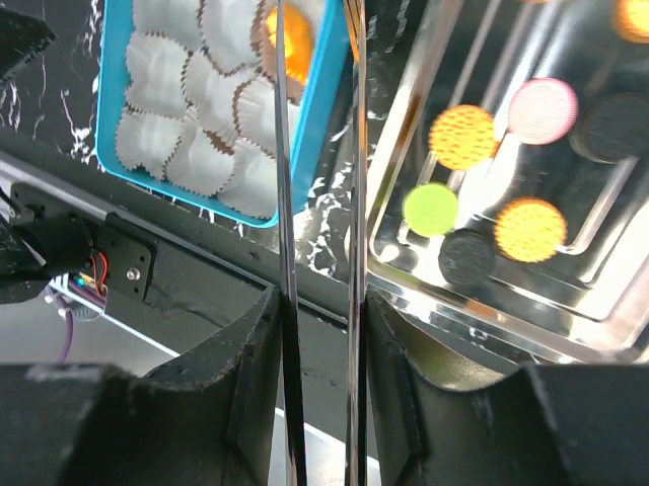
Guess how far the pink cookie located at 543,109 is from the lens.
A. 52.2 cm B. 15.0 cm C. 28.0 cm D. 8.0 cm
C
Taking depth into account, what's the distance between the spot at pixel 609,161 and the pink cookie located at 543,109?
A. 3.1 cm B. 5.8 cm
B
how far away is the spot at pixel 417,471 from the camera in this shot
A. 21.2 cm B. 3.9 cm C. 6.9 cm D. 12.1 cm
C
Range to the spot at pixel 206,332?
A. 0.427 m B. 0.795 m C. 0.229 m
A
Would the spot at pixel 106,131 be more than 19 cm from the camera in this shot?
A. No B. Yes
B
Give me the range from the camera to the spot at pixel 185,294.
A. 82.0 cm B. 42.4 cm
B
